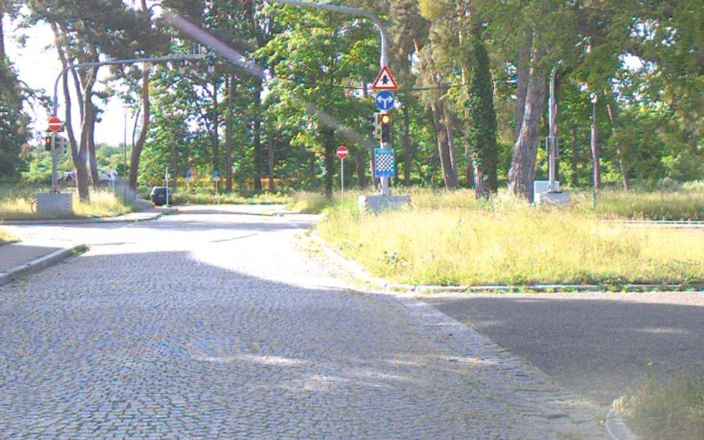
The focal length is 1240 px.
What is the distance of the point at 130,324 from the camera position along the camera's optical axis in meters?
13.4

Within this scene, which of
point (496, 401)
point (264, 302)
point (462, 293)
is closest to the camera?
point (496, 401)

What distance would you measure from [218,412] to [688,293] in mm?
10953

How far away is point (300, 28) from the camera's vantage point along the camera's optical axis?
2671 inches

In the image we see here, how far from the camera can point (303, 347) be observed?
1169cm

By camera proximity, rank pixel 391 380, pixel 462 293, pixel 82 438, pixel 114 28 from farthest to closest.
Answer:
pixel 114 28, pixel 462 293, pixel 391 380, pixel 82 438

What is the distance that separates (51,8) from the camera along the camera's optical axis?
55454 millimetres

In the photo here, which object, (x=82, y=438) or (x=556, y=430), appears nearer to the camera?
(x=82, y=438)

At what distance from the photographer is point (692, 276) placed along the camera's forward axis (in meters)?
19.2

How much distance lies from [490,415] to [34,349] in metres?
4.86

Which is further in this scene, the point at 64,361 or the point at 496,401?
the point at 64,361

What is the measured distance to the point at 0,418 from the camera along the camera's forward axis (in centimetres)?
812

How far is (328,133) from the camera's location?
2709 inches

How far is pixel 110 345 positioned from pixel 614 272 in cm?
983

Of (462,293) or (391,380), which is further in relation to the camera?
(462,293)

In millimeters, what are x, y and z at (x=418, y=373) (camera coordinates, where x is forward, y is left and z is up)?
(10324, -541, -1204)

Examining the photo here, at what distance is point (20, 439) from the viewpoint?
741cm

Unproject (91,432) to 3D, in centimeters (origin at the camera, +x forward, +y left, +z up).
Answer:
(765, 161, -126)

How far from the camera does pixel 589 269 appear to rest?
1918 cm

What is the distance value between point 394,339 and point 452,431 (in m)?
4.72

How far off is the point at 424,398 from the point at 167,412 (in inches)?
77.6

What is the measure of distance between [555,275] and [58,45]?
40.0 metres

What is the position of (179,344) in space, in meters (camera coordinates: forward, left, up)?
(11.60, 1.62, -1.11)
